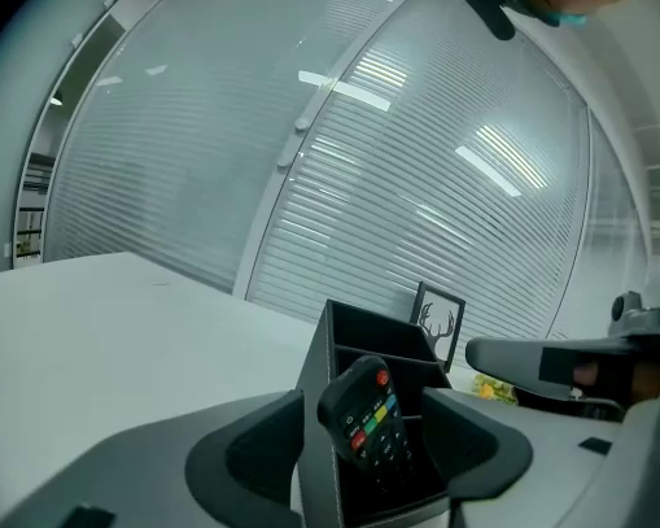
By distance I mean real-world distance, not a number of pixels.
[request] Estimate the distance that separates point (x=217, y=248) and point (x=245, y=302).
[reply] In the real scene, point (x=217, y=248) and point (x=245, y=302) are separated by 0.148 meters, point to point.
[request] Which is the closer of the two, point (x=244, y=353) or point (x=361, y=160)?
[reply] From the camera's viewpoint, the closer of point (x=244, y=353) and point (x=361, y=160) is point (x=244, y=353).
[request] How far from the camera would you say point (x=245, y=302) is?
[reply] Along the camera's viewing axis, point (x=245, y=302) is 0.454 meters out.
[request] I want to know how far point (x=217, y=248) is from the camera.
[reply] Along the camera's viewing axis, point (x=217, y=248) is 0.457 meters out.
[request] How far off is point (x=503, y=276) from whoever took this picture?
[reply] As far as I can tell, point (x=503, y=276) is 0.479 meters from the camera.
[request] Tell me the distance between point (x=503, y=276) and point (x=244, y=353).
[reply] The estimated distance from point (x=244, y=353) to point (x=503, y=276) is 0.729 meters.
